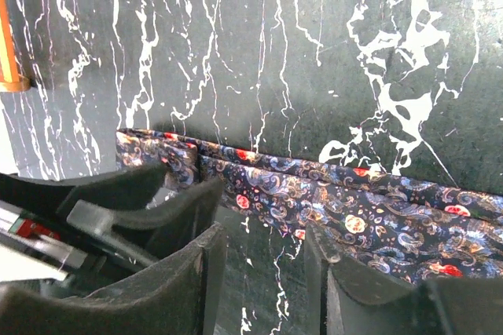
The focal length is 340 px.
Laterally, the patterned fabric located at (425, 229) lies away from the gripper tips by 0.08 metres to the right.
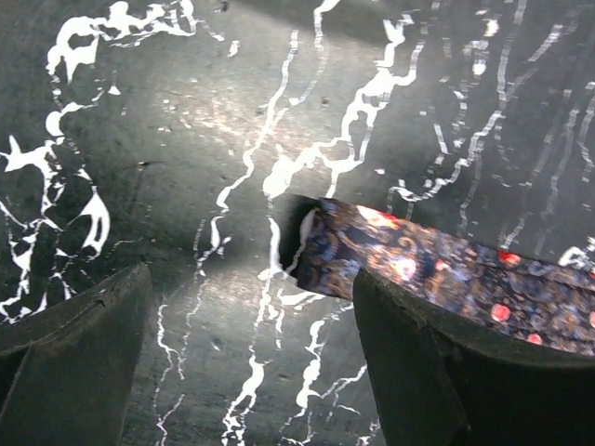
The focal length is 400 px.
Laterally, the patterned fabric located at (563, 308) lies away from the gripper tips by 0.20 metres to the right.
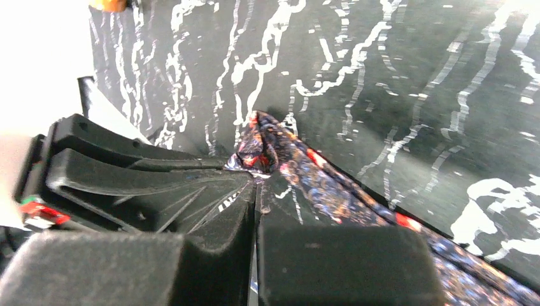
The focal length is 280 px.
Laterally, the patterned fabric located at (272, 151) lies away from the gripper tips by 0.01 metres to the right.
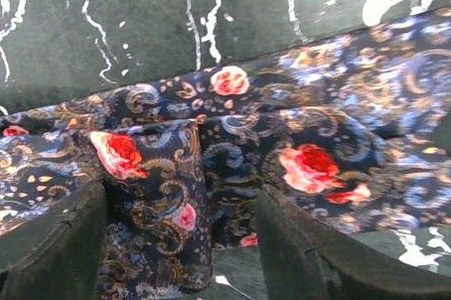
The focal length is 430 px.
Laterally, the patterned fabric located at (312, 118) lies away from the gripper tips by 0.04 metres to the right.
